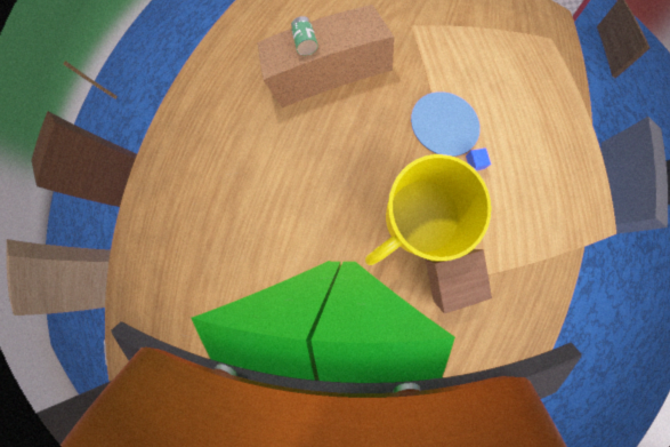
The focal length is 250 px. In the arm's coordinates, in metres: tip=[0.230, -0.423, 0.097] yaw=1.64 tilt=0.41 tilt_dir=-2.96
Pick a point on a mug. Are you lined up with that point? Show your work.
Mug: at (436, 209)
Where the gripper would land: (366, 251)
Error right in the image ≈ 0.083 m
Error up in the image ≈ 0.048 m
Image right, in the arm's axes = (cos(yaw), sin(yaw)) = (cos(1.64), sin(1.64)) = (-0.069, 0.998)
Image up, in the arm's axes = (-sin(yaw), cos(yaw)) = (-0.998, -0.069)
Move = error right * image right + error up * image up = 0.083 * (-0.069, 0.998) + 0.048 * (-0.998, -0.069) = (-0.054, 0.080) m
Goal = tip + move = (0.230, -0.423) + (-0.054, 0.080) = (0.176, -0.343) m
Length of the move = sqrt((-0.054)^2 + 0.080^2) = 0.097 m
Lined up (within 0.02 m)? 0.097 >= 0.02, so no
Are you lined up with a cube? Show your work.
Cube: at (459, 281)
Where the gripper would land: (366, 251)
Error right in the image ≈ 0.093 m
Error up in the image ≈ -0.030 m
Image right, in the arm's axes = (cos(yaw), sin(yaw)) = (cos(1.64), sin(1.64)) = (-0.069, 0.998)
Image up, in the arm's axes = (-sin(yaw), cos(yaw)) = (-0.998, -0.069)
Move = error right * image right + error up * image up = 0.093 * (-0.069, 0.998) + (-0.030) * (-0.998, -0.069) = (0.024, 0.095) m
Goal = tip + move = (0.230, -0.423) + (0.024, 0.095) = (0.254, -0.328) m
Length of the move = sqrt(0.024^2 + 0.095^2) = 0.098 m
Lined up (within 0.02 m)? 0.098 >= 0.02, so no
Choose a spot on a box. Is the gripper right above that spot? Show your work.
Box: at (332, 62)
Where the gripper would land: (366, 251)
Error right in the image ≈ -0.039 m
Error up in the image ≈ 0.222 m
Image right, in the arm's axes = (cos(yaw), sin(yaw)) = (cos(1.64), sin(1.64)) = (-0.069, 0.998)
Image up, in the arm's axes = (-sin(yaw), cos(yaw)) = (-0.998, -0.069)
Move = error right * image right + error up * image up = -0.039 * (-0.069, 0.998) + 0.222 * (-0.998, -0.069) = (-0.219, -0.054) m
Goal = tip + move = (0.230, -0.423) + (-0.219, -0.054) = (0.011, -0.477) m
Length of the move = sqrt((-0.219)^2 + (-0.054)^2) = 0.226 m
Lined up (within 0.02 m)? 0.226 >= 0.02, so no
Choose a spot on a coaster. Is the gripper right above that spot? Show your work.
Coaster: at (445, 124)
Where the gripper would land: (366, 251)
Error right in the image ≈ 0.103 m
Error up in the image ≈ 0.159 m
Image right, in the arm's axes = (cos(yaw), sin(yaw)) = (cos(1.64), sin(1.64)) = (-0.069, 0.998)
Image up, in the arm's axes = (-sin(yaw), cos(yaw)) = (-0.998, -0.069)
Move = error right * image right + error up * image up = 0.103 * (-0.069, 0.998) + 0.159 * (-0.998, -0.069) = (-0.166, 0.092) m
Goal = tip + move = (0.230, -0.423) + (-0.166, 0.092) = (0.064, -0.331) m
Length of the move = sqrt((-0.166)^2 + 0.092^2) = 0.190 m
Lined up (within 0.02 m)? 0.190 >= 0.02, so no
